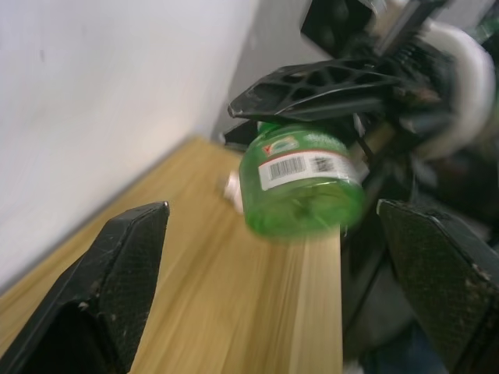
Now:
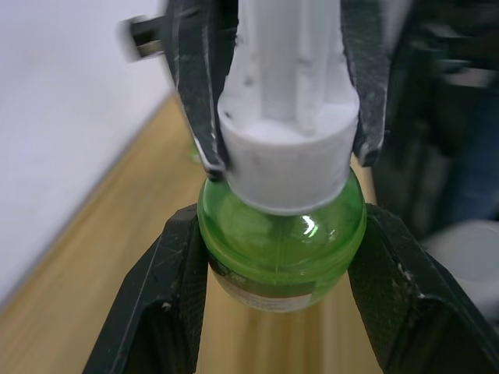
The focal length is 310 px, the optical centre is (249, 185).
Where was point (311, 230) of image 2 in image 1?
moved
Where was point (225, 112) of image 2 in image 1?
moved
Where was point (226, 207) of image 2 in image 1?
moved
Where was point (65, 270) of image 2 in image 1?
out of view
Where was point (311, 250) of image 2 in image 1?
moved
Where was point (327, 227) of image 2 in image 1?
moved
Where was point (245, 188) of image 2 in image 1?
moved
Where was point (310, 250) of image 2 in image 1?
moved
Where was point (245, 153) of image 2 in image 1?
moved
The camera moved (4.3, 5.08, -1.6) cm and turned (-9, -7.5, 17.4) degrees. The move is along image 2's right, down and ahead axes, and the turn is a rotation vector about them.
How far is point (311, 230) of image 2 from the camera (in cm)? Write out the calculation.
Match in image 1: it moved, so can't triangulate
Depth by eye ~ 6.4 cm
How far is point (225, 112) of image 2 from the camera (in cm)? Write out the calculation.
Match in image 1: it moved, so can't triangulate
Depth by eye ~ 5.7 cm
